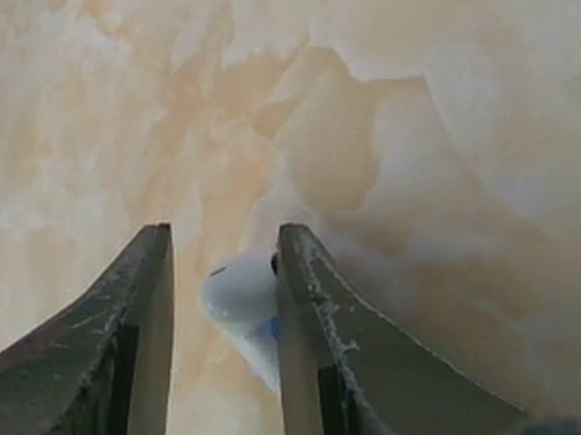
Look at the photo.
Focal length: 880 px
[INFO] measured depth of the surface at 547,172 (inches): 4.9
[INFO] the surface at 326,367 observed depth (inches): 3.6
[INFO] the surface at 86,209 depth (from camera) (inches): 8.9
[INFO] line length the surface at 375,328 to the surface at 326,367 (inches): 0.5
